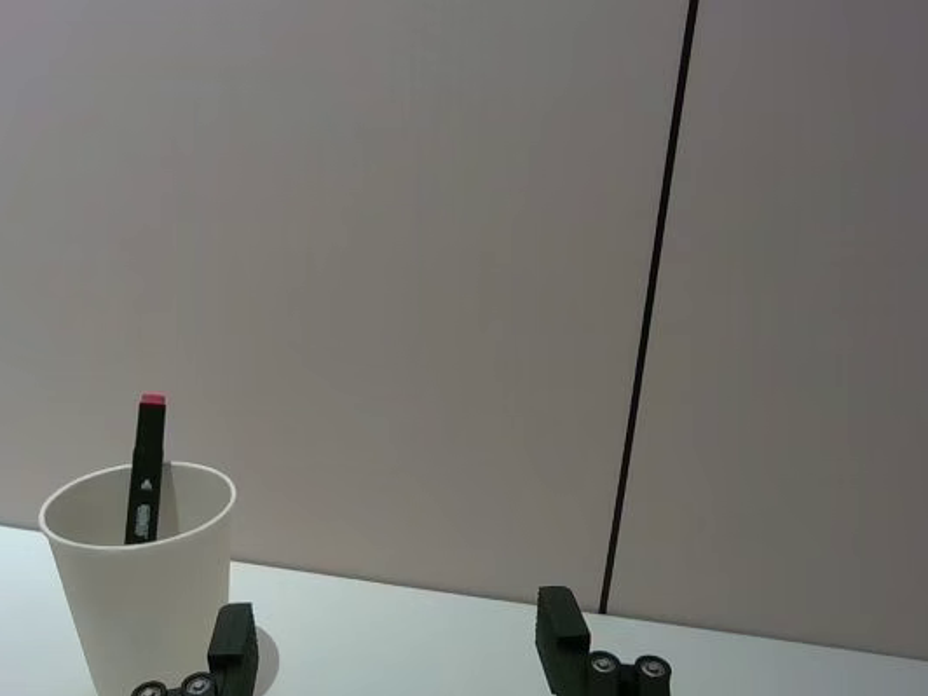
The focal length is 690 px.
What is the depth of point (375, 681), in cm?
37.9
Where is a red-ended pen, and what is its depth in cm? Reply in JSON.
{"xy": [142, 524], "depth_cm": 34.5}
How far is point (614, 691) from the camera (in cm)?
14.1
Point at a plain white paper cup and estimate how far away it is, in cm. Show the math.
Pixel: (145, 602)
Endpoints: (72, 615), (228, 561)
Span in the image = sqrt((228 - 72)^2 + (615 - 561)^2) = 165 px
Real span: about 7.3 cm
Distance = focal length * real span / span in the image = 690 * 7.3 / 165 = 30.5 cm
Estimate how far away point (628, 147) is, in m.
0.338
